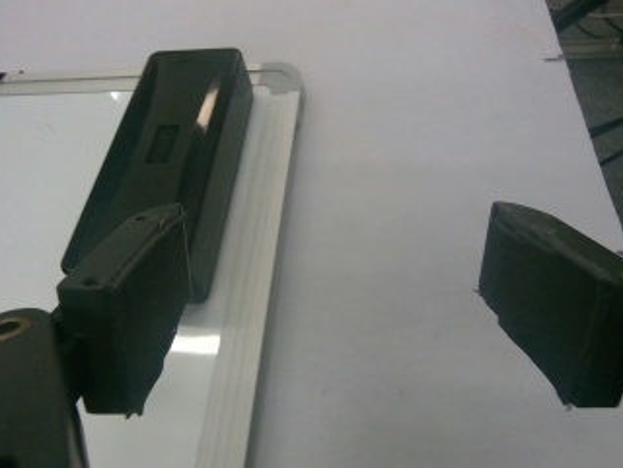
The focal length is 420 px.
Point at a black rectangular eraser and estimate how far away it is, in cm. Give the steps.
Pixel: (172, 160)
Endpoints: (110, 150), (235, 180)
Apparent span = sqrt((235 - 110)^2 + (180 - 150)^2) = 129 px
True span: about 5.6 cm
Depth = focal length * true span / apparent span = 420 * 5.6 / 129 = 18.2 cm
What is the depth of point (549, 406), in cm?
14.7
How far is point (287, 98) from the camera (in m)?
0.23
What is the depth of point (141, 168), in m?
0.18
